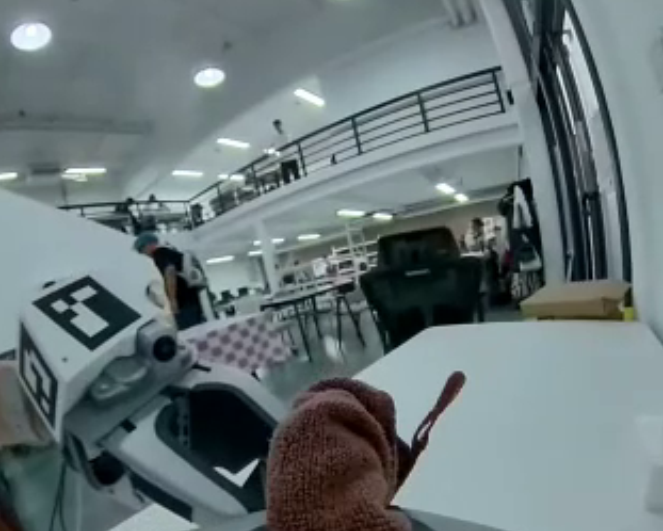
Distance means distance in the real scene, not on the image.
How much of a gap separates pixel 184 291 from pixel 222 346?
984mm

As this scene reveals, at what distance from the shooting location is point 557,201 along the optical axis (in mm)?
3303

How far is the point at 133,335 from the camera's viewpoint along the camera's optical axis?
0.602ft

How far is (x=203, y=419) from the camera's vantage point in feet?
0.667

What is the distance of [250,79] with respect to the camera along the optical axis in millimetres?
4967

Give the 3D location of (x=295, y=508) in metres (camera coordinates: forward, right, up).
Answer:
(0.060, -0.009, -0.055)

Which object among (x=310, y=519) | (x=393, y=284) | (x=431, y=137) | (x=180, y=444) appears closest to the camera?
(x=310, y=519)

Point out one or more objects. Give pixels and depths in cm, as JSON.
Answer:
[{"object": "cloth", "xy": [331, 493], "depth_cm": 6.3}]

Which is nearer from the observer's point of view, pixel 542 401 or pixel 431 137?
pixel 542 401

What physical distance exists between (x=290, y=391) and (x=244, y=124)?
4824mm

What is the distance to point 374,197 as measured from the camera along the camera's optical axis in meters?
5.396

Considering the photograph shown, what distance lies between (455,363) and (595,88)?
1.716 m

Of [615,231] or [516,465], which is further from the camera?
[615,231]

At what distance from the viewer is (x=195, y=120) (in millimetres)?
5345

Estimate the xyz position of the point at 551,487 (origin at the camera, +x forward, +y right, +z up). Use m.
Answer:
(0.223, 0.214, -0.200)

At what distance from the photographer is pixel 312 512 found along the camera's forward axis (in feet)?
0.192

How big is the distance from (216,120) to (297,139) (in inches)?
55.30

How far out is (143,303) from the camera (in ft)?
0.685
